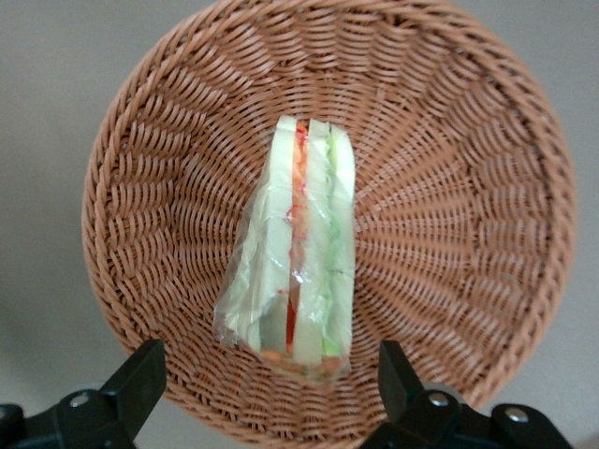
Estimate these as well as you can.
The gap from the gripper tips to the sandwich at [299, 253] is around 4 cm.
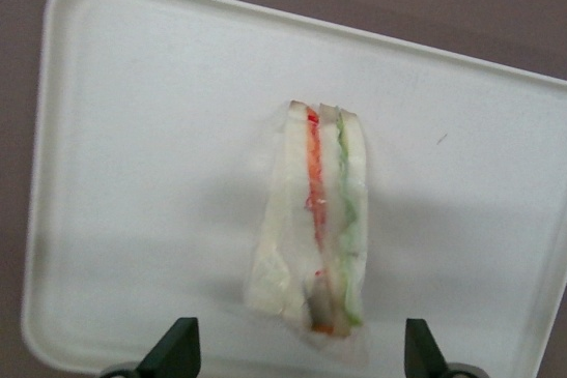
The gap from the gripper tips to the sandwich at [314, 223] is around 7 cm.
